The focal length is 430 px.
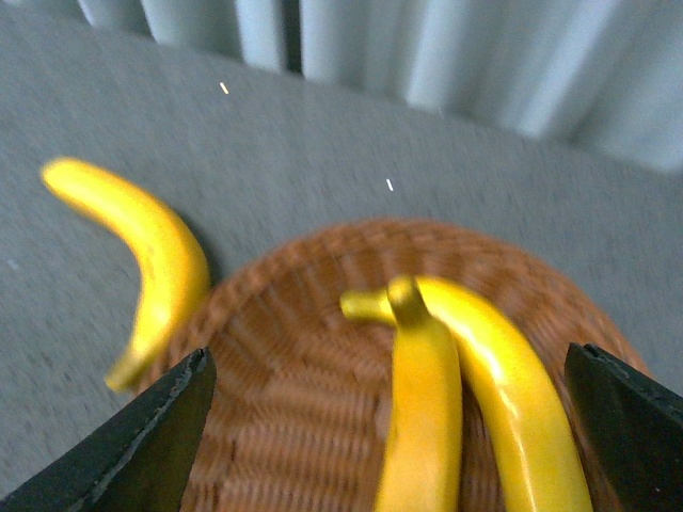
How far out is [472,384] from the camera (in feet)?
0.794

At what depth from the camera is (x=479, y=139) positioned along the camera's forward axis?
0.408 metres

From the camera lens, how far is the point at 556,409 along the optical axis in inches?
8.55

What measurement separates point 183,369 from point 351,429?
0.579 ft

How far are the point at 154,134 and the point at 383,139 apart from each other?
0.212 metres

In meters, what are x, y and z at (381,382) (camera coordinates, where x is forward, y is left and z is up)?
(0.260, -0.024, -0.074)

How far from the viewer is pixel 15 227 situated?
0.324 metres

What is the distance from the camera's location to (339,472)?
0.233m

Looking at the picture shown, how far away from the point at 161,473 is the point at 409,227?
0.203m

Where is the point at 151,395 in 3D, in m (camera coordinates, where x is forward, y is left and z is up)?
(0.084, 0.038, -0.027)

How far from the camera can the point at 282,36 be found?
43.0 cm

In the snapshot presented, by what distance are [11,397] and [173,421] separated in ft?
0.823

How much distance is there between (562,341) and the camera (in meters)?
0.239

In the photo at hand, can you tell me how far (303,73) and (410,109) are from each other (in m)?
0.125

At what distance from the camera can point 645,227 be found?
1.168 ft

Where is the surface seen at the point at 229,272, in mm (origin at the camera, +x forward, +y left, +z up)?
(310, 82, -8)

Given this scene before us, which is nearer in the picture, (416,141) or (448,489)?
(448,489)

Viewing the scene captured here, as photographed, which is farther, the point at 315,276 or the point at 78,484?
the point at 315,276

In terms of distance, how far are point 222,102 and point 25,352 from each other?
0.275 metres

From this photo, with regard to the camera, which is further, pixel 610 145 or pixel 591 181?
pixel 610 145

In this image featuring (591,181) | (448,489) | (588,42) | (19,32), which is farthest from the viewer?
(19,32)

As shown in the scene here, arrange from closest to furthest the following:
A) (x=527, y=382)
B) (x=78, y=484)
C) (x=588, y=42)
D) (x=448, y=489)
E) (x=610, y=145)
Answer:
(x=78, y=484)
(x=448, y=489)
(x=527, y=382)
(x=588, y=42)
(x=610, y=145)

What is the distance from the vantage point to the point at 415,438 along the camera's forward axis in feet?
0.644
